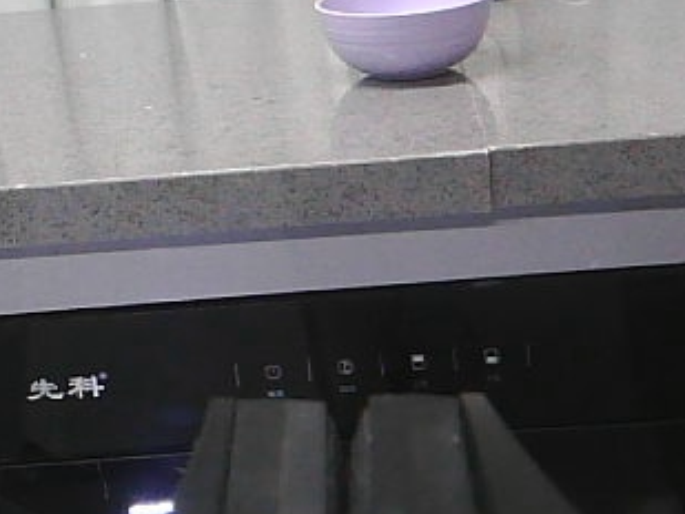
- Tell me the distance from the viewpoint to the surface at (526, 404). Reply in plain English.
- The distance between the lens and the surface at (526, 404) is 727mm.
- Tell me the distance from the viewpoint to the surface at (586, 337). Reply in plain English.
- The distance between the lens and the surface at (586, 337) is 706mm.
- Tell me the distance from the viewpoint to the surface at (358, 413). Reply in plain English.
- The distance between the lens and the surface at (358, 413) is 725mm.
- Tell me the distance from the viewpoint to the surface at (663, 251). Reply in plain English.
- The distance between the lens and the surface at (663, 251) is 679mm.
